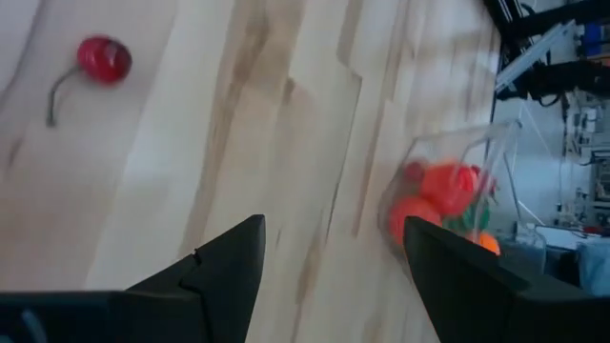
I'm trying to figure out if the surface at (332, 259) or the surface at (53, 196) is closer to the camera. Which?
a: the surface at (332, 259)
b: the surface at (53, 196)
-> b
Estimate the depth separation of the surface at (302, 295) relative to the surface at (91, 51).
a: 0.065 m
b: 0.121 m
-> b
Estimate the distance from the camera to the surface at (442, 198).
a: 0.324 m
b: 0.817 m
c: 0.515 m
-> a
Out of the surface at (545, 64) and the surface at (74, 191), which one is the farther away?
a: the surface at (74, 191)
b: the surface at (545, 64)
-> b
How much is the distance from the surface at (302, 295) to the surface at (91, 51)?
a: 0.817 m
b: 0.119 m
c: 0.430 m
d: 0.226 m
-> d
